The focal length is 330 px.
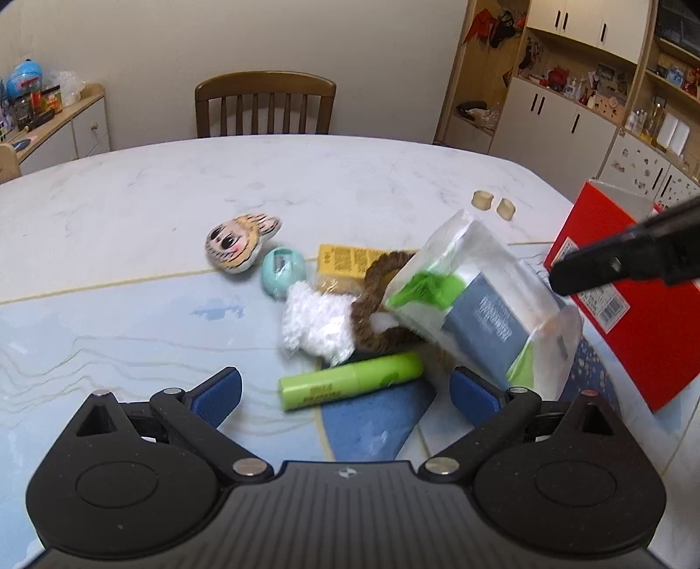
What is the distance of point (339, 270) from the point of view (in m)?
0.207

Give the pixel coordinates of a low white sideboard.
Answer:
[66,127]

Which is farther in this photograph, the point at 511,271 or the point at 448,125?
the point at 448,125

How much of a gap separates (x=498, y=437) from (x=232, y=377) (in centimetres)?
10.8

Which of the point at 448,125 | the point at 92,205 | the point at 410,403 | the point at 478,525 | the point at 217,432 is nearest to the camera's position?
the point at 478,525

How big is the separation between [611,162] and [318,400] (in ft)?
7.245

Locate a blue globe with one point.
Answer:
[22, 76]

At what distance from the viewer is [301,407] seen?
0.169 m

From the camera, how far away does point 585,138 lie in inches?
59.67

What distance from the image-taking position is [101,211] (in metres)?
0.269

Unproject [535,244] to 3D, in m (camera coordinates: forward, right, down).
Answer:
(0.346, 0.228, -0.057)

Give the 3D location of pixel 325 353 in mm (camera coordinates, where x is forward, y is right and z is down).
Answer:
(178, -12, 34)

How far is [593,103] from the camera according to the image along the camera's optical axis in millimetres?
1498

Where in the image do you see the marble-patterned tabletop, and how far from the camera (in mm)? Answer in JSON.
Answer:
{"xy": [350, 175], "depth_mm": 383}

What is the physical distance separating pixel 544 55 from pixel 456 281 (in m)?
2.950

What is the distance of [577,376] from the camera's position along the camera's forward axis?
0.209m

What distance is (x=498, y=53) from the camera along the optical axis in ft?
7.098

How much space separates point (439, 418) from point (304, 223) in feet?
0.665

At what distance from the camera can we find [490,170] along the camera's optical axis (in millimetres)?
511

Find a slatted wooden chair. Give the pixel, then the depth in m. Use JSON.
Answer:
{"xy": [264, 85], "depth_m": 0.862}

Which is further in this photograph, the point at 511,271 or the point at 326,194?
the point at 326,194
